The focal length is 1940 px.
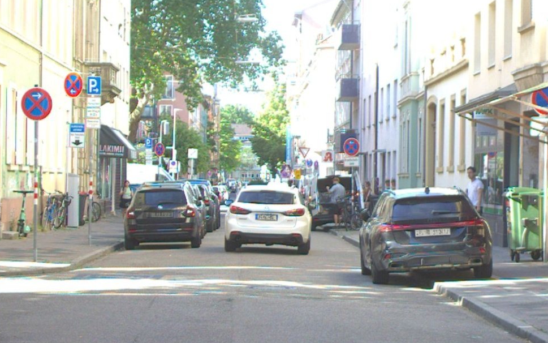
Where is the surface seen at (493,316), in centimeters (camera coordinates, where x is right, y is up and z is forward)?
(264, -173, 2324)

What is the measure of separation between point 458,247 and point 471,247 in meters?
0.20

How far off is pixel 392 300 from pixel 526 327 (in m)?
4.96

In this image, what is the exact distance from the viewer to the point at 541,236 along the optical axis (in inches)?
1377

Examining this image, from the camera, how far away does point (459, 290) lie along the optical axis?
1087 inches

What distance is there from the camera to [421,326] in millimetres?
20779

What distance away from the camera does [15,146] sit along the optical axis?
154ft

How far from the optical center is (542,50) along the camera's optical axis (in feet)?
127

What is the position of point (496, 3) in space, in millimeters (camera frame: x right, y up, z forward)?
(5429, 4058, 47367)

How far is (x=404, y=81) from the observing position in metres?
80.1

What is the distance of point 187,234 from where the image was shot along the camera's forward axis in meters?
44.5

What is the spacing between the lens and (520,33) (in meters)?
42.6

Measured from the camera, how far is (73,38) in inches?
2337

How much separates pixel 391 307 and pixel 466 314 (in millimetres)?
1039

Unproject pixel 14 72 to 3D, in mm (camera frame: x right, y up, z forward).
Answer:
(-6109, 2323, 45813)
